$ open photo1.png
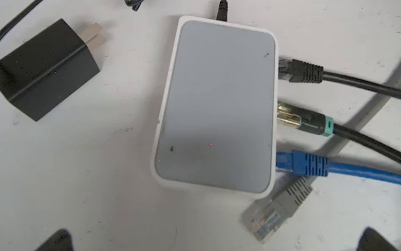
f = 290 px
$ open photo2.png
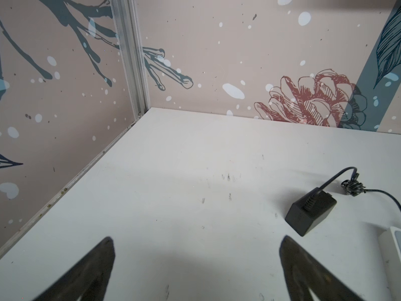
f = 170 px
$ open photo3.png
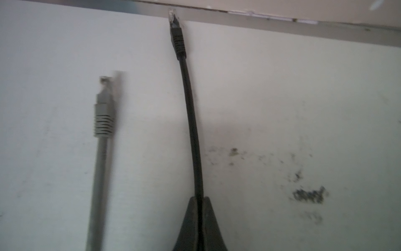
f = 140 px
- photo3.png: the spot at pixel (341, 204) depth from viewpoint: 4.1 inches.
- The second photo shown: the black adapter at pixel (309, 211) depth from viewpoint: 7.8 inches.
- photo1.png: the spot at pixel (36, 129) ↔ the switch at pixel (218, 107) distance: 4.5 inches.
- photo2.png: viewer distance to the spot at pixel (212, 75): 17.7 inches.
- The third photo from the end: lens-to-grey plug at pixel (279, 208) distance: 7.2 inches.
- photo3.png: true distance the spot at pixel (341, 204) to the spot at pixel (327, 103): 3.0 inches.
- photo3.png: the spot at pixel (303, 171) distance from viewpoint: 4.3 inches.
